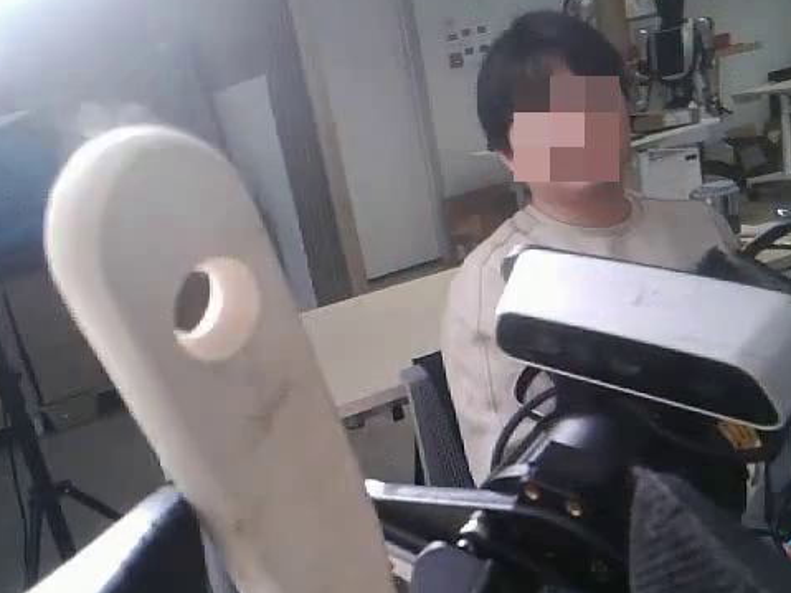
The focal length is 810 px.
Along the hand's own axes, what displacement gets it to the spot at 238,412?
left 2.4cm, up 2.2cm, back 0.3cm

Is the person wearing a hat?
No, the person isn't wearing a hat.

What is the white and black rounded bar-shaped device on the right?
A camera

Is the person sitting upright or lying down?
Upright

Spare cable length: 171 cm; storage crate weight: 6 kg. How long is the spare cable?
171 cm

